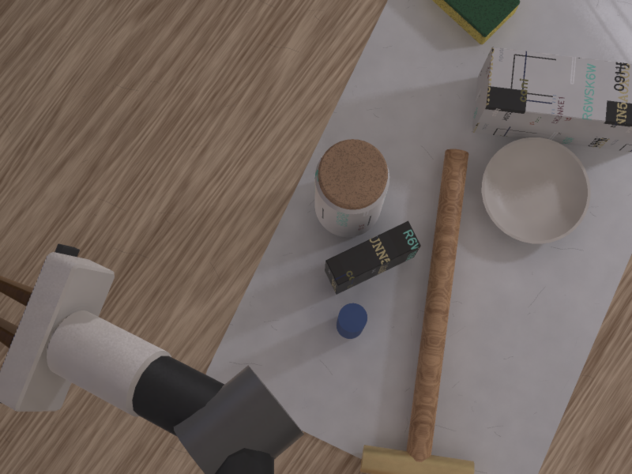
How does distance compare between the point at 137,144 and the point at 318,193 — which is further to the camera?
the point at 137,144

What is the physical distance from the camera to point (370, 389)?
3.484ft

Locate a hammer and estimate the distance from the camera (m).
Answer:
(430, 341), 1.045 m

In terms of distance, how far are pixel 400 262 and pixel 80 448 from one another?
0.375m

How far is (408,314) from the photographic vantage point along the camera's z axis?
1.076m

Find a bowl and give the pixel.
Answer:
[536, 190]

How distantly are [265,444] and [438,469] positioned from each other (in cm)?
42.1

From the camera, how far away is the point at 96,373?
2.248 ft

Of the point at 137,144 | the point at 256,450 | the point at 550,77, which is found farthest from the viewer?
the point at 137,144

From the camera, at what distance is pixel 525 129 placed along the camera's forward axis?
3.532ft

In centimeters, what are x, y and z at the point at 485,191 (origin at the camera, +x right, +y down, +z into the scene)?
(17.5, -4.7, 107.7)

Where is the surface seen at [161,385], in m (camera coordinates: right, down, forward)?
(-0.099, 0.095, 0.669)

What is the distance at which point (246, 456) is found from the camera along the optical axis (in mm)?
637

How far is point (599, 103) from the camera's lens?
102.0 centimetres

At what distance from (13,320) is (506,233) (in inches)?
20.35

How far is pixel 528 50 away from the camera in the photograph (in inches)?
44.33

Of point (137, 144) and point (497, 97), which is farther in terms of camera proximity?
point (137, 144)

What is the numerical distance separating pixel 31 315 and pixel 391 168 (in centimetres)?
49.5

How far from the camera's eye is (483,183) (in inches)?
42.38
